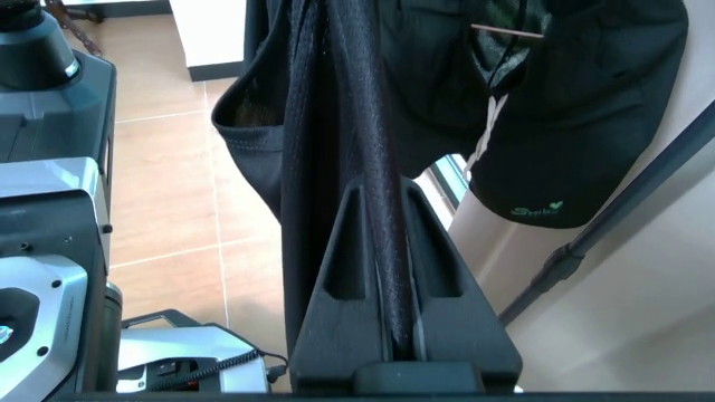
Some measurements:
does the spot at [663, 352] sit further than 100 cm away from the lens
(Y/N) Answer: N
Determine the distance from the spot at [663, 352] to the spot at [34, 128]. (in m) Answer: I get 1.024 m.
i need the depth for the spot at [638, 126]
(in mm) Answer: I'd estimate 560 mm.
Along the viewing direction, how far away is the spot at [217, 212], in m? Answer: It's roughly 1.383 m from the lens.
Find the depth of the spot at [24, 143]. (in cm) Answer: I'd say 41.5 cm.
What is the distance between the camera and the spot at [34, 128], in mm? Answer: Its depth is about 429 mm.
